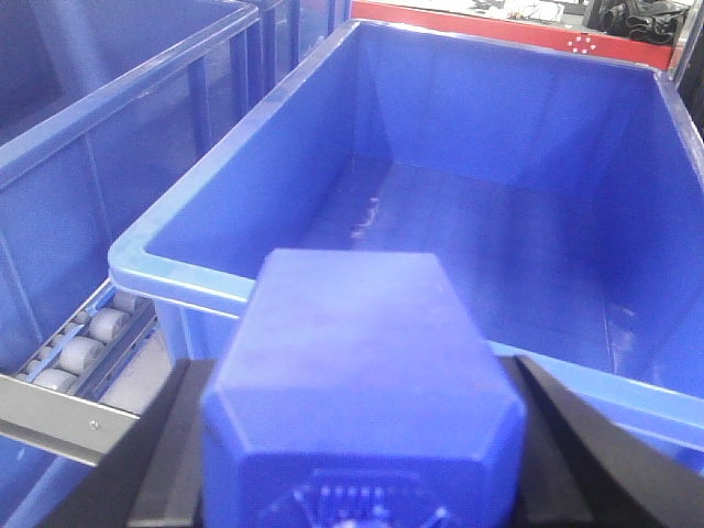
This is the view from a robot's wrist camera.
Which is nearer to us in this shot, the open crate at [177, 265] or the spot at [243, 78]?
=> open crate at [177, 265]
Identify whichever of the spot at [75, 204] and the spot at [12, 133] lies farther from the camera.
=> spot at [12, 133]
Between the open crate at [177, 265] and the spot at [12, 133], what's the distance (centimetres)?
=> 57.7
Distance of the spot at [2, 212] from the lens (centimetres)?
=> 36.0
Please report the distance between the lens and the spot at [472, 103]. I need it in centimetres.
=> 64.0
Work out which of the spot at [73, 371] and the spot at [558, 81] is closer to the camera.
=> spot at [73, 371]
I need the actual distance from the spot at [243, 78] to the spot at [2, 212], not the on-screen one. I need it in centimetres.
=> 35.8
